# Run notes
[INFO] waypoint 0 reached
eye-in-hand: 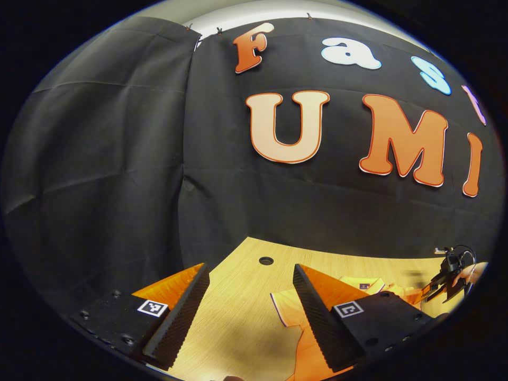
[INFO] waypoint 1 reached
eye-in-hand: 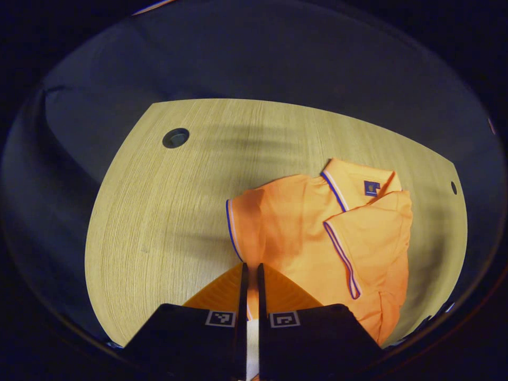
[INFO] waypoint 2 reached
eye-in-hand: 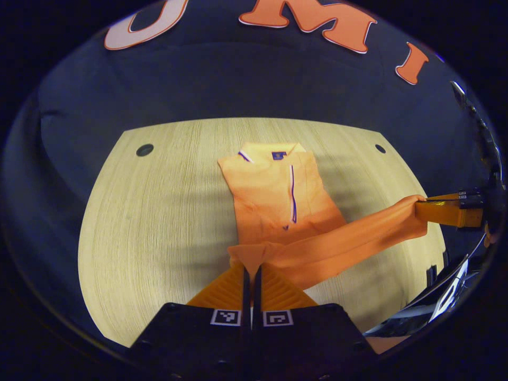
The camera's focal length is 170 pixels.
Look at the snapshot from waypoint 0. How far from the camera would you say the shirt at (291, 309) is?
approx. 33.5 cm
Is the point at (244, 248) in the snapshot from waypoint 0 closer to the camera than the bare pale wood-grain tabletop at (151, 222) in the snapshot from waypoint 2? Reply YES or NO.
NO
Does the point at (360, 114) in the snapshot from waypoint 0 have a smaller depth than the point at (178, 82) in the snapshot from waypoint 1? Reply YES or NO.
NO
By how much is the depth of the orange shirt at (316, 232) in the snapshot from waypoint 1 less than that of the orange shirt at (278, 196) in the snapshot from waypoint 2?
14.1 cm
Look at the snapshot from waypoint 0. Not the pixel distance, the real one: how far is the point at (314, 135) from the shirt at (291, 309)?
approx. 60.3 cm
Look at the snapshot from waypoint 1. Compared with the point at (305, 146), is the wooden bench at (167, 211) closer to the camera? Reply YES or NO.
YES
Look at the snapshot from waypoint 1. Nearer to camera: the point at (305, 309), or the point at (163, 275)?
the point at (305, 309)
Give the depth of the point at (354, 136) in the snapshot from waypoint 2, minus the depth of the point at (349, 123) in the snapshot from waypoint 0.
13.2 cm
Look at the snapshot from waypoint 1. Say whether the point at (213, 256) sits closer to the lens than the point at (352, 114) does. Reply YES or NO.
YES
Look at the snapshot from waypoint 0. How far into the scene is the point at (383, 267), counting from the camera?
approx. 44.2 cm
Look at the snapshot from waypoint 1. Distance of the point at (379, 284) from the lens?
approx. 17.6 cm
